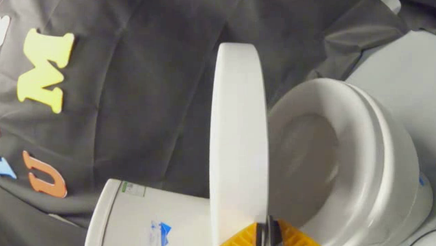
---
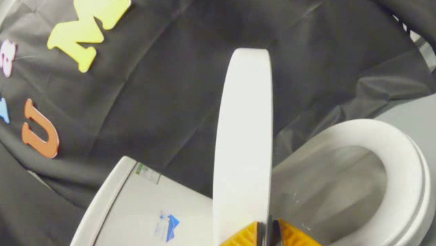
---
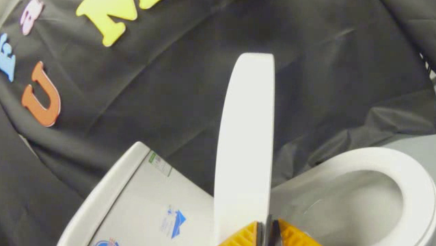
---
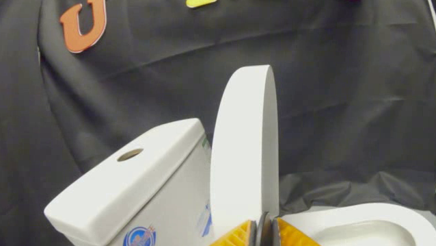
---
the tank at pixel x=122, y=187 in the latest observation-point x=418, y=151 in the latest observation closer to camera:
tank at pixel x=122, y=187 in the latest observation
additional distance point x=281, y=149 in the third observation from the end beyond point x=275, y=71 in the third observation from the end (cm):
17.5
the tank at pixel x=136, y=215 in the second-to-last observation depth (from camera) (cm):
37.6
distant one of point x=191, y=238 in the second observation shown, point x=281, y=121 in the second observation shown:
point x=281, y=121 in the second observation shown
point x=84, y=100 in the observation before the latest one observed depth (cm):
94.5
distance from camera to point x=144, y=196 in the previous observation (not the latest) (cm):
42.8
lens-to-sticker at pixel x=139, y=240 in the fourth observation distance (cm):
21.2
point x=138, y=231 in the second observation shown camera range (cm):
39.0
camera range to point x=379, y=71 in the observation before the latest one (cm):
77.1
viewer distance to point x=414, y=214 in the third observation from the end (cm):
17.0
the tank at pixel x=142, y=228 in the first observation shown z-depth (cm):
45.4
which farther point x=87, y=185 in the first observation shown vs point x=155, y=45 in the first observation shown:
point x=87, y=185 in the first observation shown
